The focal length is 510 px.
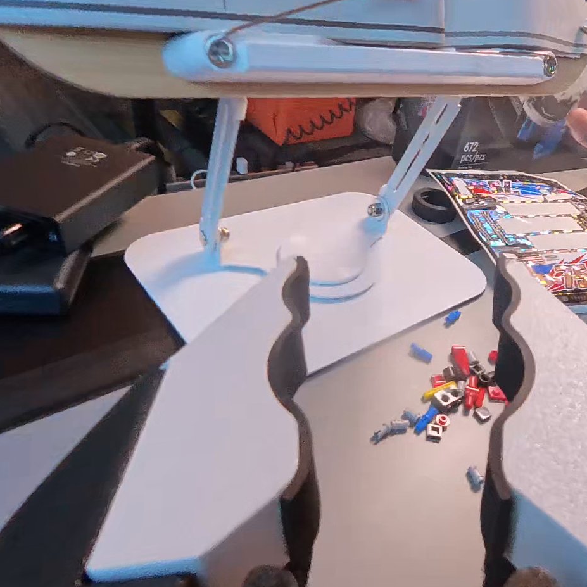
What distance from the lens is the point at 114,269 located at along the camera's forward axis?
0.366 metres

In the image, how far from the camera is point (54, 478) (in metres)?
0.081

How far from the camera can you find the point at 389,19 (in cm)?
22.9

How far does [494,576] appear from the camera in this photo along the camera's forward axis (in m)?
0.207

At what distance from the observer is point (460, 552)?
0.717 feet

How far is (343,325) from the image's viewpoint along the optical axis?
329mm

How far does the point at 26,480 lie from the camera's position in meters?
0.247

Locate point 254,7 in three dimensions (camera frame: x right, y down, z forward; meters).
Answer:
(-0.012, -0.109, 0.207)

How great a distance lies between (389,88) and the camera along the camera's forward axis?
0.258m

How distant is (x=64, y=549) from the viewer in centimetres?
7.0
